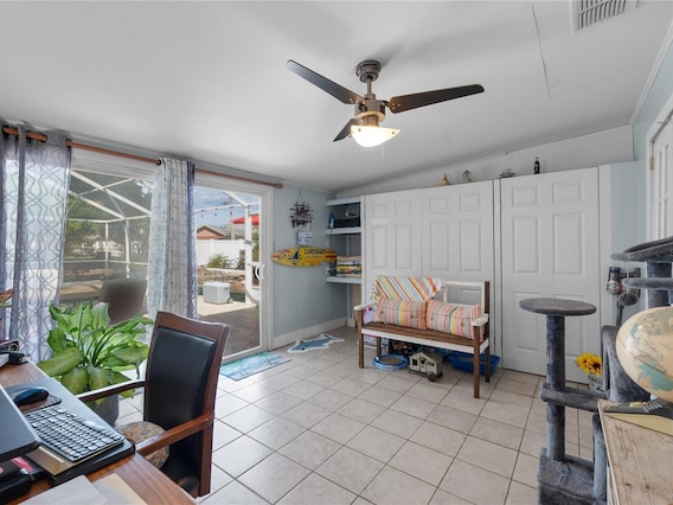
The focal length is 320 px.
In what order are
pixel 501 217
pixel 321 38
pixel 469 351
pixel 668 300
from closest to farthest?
pixel 668 300 < pixel 321 38 < pixel 469 351 < pixel 501 217

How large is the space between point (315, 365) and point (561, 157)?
3377mm

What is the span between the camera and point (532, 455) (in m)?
1.97

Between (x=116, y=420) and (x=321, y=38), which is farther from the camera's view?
(x=116, y=420)

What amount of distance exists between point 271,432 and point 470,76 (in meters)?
2.70

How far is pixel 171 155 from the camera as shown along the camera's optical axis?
3.02 m

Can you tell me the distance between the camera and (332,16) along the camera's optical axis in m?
1.43

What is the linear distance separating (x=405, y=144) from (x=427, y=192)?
0.76m

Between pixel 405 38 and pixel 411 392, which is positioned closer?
pixel 405 38

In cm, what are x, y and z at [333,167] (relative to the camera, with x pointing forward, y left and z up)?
(372, 4, 99)

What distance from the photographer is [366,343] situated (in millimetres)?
4153

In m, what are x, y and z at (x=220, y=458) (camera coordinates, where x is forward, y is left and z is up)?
(1.96, 0.71, -1.26)

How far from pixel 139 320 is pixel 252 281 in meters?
1.86

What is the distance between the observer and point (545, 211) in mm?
3096

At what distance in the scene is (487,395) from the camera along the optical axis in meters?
2.75

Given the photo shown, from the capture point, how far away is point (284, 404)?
2593mm

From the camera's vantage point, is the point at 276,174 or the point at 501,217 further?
the point at 276,174

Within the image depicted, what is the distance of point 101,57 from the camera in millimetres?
1590

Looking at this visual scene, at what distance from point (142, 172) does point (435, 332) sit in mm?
3079

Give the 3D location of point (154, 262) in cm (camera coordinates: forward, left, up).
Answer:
(285, 164, -9)

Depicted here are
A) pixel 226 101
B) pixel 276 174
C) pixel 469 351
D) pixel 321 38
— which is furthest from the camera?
pixel 276 174

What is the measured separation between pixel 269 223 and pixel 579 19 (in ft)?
10.6

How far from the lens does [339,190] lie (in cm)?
489
